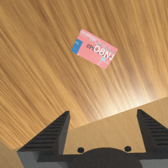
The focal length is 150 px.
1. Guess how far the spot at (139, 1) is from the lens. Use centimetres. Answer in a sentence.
The spot at (139, 1) sits 25.6 centimetres from the camera.
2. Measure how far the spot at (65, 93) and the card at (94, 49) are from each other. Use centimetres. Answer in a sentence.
The straight-line distance between the spot at (65, 93) and the card at (94, 49) is 13.3 centimetres.
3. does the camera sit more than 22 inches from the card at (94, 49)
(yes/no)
no
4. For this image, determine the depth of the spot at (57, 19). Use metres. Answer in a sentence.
Seen from the camera, the spot at (57, 19) lies at a depth of 0.290 metres.
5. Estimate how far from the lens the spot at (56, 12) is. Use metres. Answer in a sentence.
Measured from the camera, the spot at (56, 12) is 0.283 metres away.
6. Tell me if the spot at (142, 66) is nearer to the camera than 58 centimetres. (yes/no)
yes
